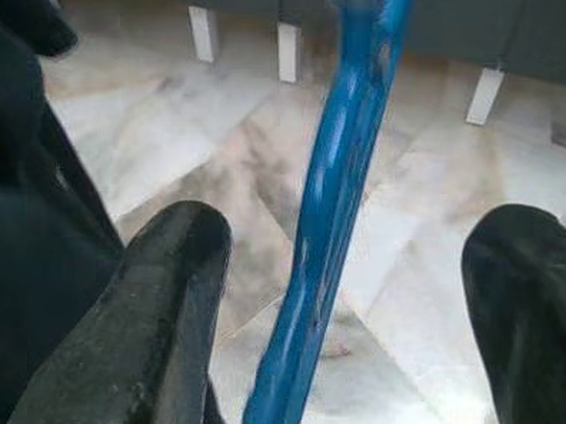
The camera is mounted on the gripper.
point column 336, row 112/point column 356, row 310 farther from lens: point column 356, row 310
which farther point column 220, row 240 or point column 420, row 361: point column 420, row 361
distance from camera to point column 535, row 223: 8.9 cm
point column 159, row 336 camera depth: 6.4 cm
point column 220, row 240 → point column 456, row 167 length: 94.7 cm
